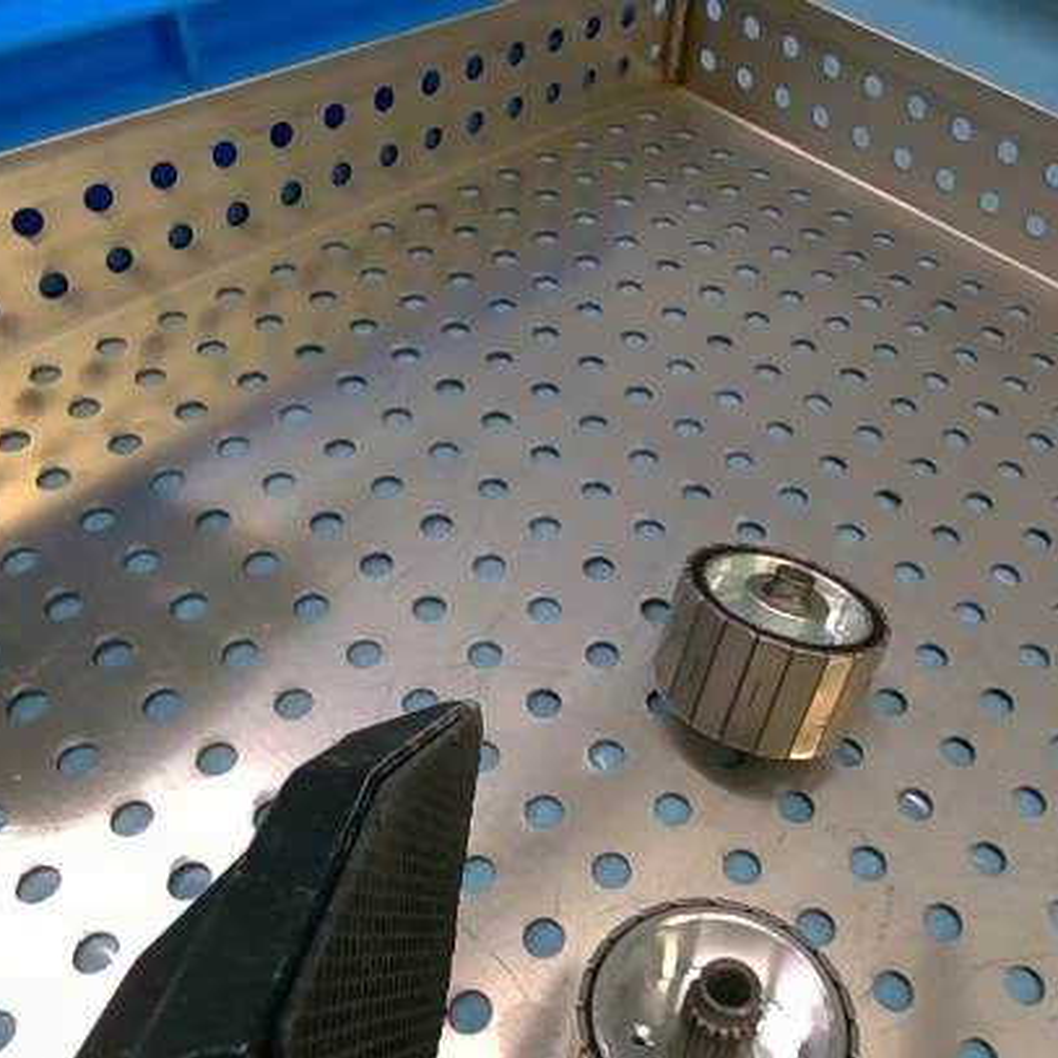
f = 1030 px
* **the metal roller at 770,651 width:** 3.5 cm.
